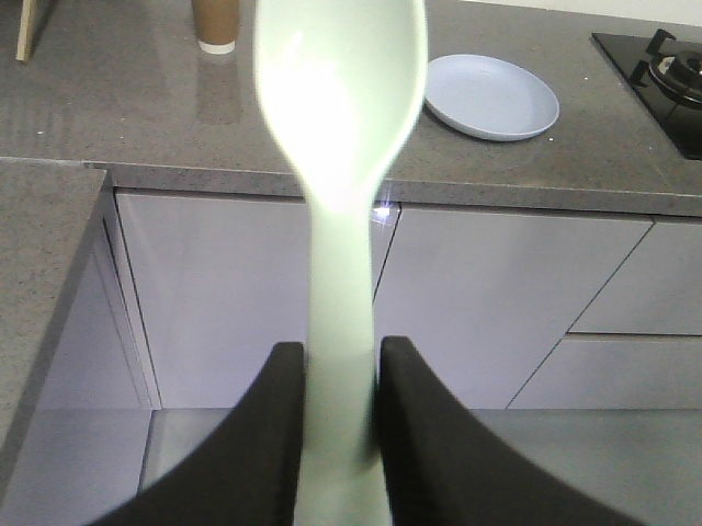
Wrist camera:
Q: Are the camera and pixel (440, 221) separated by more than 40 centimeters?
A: Yes.
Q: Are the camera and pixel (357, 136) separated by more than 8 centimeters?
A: Yes.
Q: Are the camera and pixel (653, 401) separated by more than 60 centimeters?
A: Yes.
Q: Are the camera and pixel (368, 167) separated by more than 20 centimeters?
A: No.
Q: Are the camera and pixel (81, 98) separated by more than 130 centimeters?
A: No.
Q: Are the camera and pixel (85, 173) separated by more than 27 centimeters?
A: Yes.
